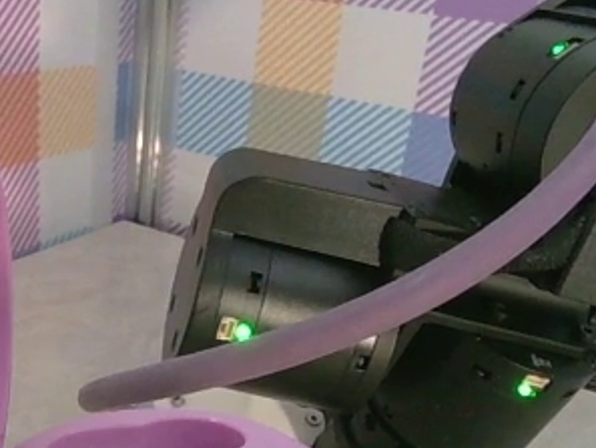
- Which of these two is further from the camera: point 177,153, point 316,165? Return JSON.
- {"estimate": "point 177,153"}
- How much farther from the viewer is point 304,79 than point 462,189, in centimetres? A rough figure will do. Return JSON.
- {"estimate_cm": 57}
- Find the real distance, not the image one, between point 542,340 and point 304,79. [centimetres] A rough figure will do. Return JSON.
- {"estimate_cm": 64}
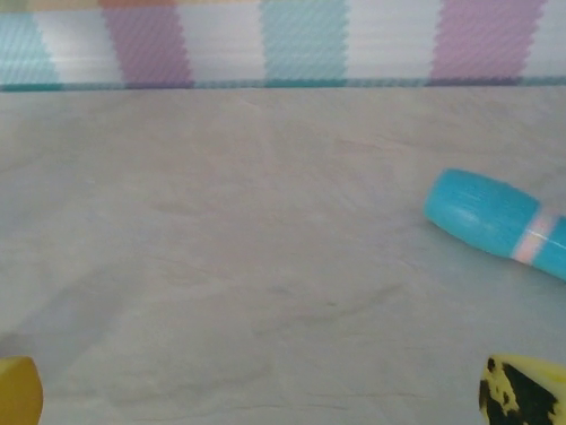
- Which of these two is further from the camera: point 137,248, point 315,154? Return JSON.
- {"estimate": "point 315,154"}
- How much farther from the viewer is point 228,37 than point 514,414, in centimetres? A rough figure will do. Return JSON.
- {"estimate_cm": 39}
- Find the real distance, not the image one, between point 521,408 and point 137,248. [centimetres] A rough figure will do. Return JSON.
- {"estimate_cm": 29}
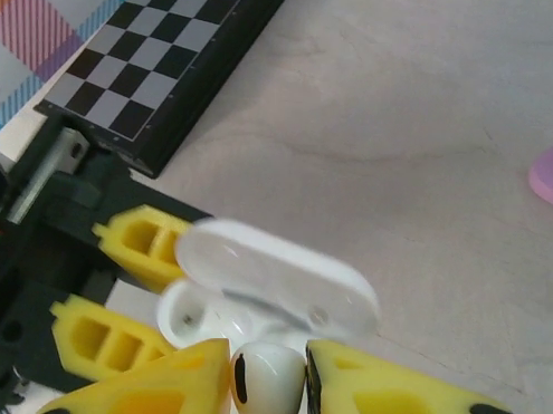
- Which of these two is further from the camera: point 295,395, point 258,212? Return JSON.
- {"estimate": "point 258,212"}
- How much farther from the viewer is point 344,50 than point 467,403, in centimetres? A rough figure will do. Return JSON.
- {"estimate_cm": 40}
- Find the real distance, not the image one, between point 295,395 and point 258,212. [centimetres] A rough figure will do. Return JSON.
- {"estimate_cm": 32}
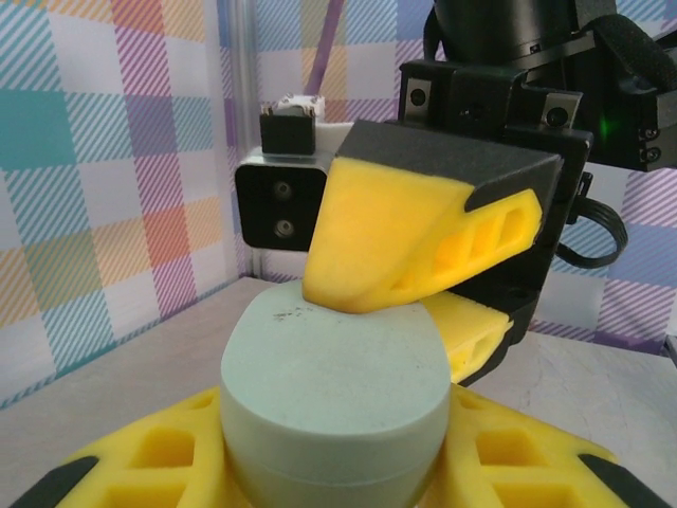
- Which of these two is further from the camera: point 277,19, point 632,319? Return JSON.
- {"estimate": "point 277,19"}
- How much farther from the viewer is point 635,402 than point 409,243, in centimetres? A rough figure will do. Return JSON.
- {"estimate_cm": 39}
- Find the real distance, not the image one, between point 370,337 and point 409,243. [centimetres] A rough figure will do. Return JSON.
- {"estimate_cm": 2}
